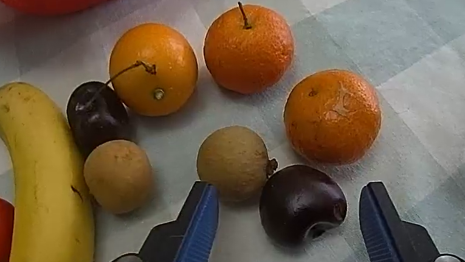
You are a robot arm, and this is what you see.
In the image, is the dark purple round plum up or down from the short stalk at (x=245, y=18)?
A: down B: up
A: down
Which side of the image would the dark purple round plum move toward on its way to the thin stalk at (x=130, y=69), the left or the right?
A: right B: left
B: left
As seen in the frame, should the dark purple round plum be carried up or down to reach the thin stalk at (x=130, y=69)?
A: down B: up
B: up
